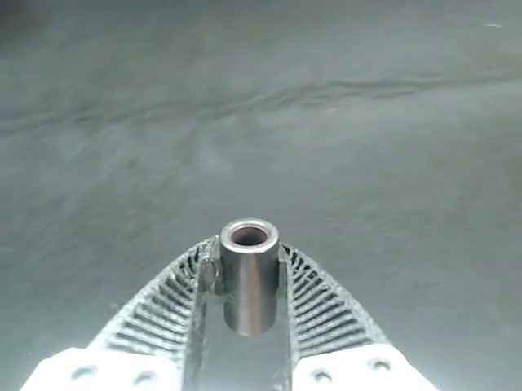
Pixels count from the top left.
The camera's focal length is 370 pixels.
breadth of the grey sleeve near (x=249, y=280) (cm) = 2.0
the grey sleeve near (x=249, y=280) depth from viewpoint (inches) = 4.8
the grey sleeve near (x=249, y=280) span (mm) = 42
